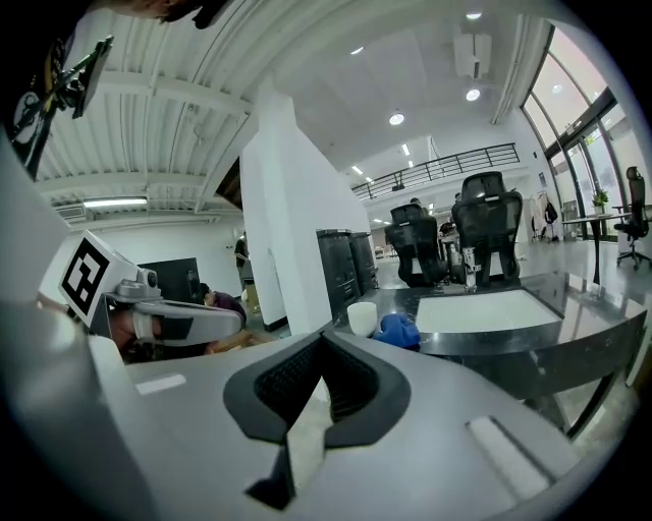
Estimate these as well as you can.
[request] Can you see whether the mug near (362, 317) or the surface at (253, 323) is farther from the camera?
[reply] surface at (253, 323)
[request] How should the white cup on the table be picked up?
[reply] Grip it gently around its sides and keep it upright in case there is something in it.
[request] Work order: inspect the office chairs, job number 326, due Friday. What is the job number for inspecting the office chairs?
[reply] Job number 326
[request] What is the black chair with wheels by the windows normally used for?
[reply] It is used for sitting on, usually while working at a desk.
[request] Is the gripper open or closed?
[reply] It looks open.
